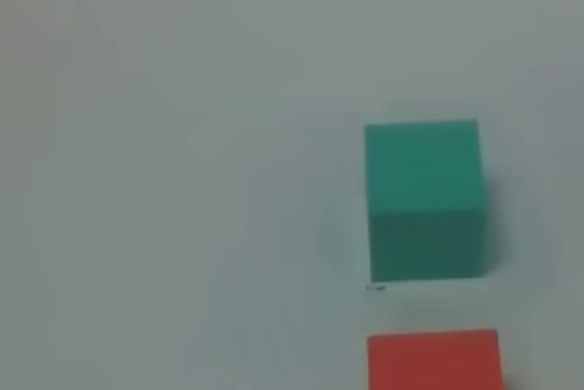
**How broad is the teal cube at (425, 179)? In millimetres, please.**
roughly 38 mm

